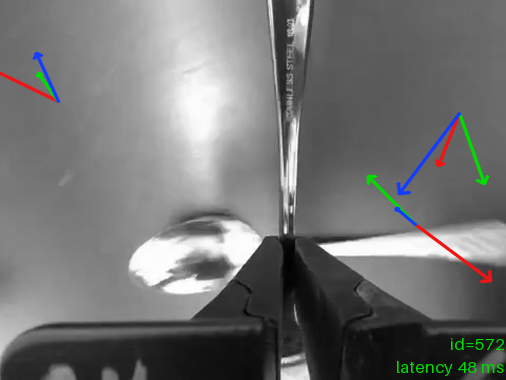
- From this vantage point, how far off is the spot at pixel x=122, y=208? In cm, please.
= 19.8
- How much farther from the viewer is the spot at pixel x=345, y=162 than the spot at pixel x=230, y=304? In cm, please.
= 11.1
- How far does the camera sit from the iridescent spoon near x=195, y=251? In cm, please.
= 17.4
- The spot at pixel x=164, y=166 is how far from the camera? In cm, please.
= 19.0
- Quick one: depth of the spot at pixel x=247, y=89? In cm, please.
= 17.6
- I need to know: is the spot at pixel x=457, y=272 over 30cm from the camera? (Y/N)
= N
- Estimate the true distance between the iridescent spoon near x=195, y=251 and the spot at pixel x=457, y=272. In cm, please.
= 13.7
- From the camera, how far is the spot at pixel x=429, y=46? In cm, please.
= 16.0
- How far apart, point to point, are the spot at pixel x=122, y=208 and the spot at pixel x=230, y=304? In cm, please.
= 15.3
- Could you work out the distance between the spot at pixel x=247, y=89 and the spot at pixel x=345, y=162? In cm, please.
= 6.3
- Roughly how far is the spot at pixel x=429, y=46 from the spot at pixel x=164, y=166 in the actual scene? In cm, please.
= 14.7
